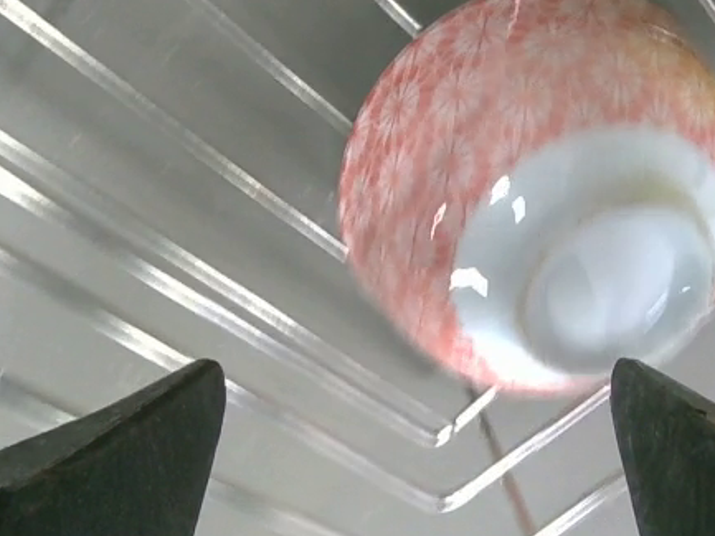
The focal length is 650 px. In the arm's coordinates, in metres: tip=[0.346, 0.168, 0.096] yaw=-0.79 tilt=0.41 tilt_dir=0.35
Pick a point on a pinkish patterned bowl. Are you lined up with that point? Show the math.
Pinkish patterned bowl: pixel (549, 169)
Spot straight below the gripper: (403, 325)
Gap right in the image: about 0.029 m
Gap up in the image: about 0.045 m
Image right, in the arm's axes = (cos(yaw), sin(yaw)) = (cos(-0.79), sin(-0.79)) = (0.704, -0.710)
Image up, in the arm's axes = (-sin(yaw), cos(yaw)) = (0.710, 0.704)
Move = gap right * image right + gap up * image up = 0.029 * (0.704, -0.710) + 0.045 * (0.710, 0.704) = (0.052, 0.011) m
Goal = tip + move = (0.346, 0.168) + (0.052, 0.011) = (0.398, 0.179) m
Distance to move = sqrt(0.052^2 + 0.011^2) = 0.053 m
Lined up (within 0.02 m)? 0.053 >= 0.02, so no
